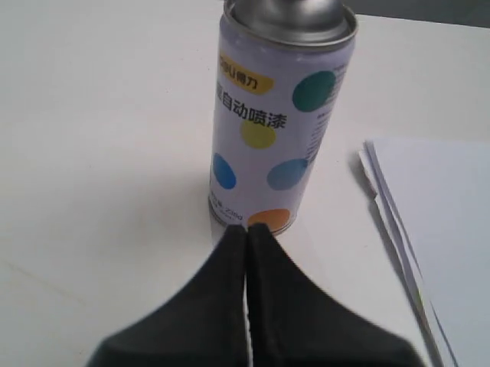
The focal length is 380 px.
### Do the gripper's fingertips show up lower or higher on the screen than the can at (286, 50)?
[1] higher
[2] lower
2

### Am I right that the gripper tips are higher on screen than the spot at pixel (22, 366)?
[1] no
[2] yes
2

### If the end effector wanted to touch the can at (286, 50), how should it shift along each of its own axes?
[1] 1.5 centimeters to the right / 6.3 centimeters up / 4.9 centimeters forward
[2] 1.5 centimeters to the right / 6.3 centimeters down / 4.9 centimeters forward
1

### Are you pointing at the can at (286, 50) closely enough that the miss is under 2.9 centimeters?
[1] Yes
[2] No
2

